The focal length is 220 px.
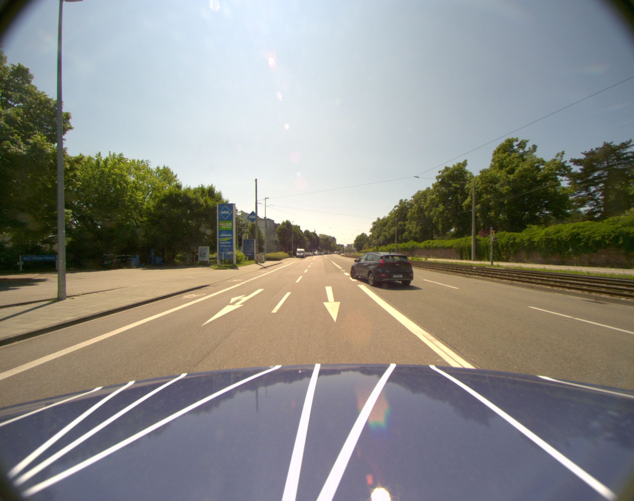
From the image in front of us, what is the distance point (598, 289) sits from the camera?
917 centimetres

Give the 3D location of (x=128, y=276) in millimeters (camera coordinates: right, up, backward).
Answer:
(-14126, -1742, -16590)

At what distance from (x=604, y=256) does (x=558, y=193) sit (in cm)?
1259

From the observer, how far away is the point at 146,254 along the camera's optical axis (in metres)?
32.9

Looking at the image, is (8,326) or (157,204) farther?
(157,204)

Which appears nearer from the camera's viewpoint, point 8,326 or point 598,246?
point 8,326

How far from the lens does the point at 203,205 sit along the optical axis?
2850 cm

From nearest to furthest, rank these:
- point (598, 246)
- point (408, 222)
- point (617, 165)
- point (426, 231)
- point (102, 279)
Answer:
point (102, 279)
point (598, 246)
point (617, 165)
point (426, 231)
point (408, 222)

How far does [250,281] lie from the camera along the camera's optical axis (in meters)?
13.7

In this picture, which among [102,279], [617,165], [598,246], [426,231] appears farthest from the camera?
[426,231]

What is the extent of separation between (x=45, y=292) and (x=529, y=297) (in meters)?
20.0

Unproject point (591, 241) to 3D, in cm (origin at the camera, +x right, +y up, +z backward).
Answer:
(2034, 85, -1659)

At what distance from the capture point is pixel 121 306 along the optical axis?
7501mm

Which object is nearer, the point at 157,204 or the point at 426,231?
the point at 157,204

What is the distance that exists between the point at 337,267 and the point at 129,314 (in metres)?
17.8

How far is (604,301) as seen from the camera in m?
7.20

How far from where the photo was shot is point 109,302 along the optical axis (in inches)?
310

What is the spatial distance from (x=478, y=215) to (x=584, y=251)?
58.6 feet

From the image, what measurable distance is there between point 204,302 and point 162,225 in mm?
24495

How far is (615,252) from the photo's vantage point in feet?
51.3

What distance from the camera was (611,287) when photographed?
9.96m

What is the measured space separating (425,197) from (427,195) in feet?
2.06

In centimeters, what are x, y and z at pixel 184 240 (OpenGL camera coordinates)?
(-1710, 161, -2848)
